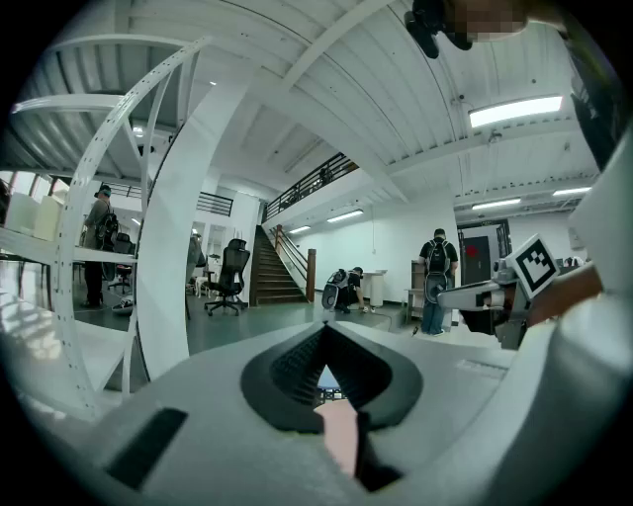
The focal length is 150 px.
Q1. What is the depth value of the spot at pixel (417,278), in cm?
A1. 287 cm

Q2. Find the distance between the blue plate at (328,379) and the camera. Use cm.
A2. 44 cm

Q3. What is the distance between the camera and the spot at pixel (427,335), in cm?
A3. 196 cm

Q4. Checking: how far is the spot at pixel (214,312) from my camera right now, in cm?
A4. 188 cm

Q5. How far does the camera sit from the spot at pixel (252,164), in cm?
A5. 628 cm

Q6. Distance from the blue plate at (328,379) to the spot at pixel (421,245), in cm?
A6. 337 cm

Q7. Can you tell me whether the spot at pixel (281,312) or the spot at pixel (421,245) is closer to the camera?
A7. The spot at pixel (281,312)

